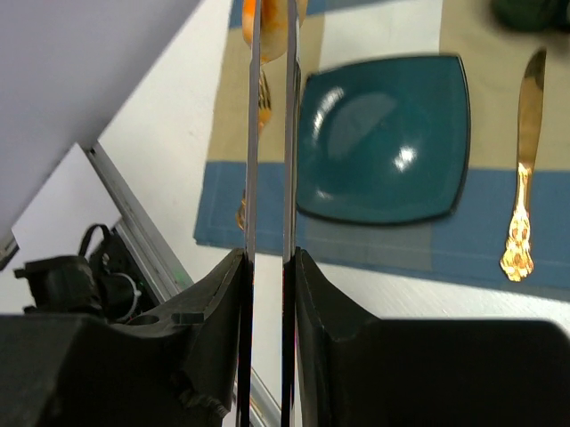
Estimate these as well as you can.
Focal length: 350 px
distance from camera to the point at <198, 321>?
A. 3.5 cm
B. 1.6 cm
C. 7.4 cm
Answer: C
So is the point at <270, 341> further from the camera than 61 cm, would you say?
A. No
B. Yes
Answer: A
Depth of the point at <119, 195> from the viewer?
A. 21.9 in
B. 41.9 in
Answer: A
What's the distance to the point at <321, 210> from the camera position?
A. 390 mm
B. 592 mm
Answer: A
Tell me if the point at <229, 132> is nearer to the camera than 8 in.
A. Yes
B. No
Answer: B
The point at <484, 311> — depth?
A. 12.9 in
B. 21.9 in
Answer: A
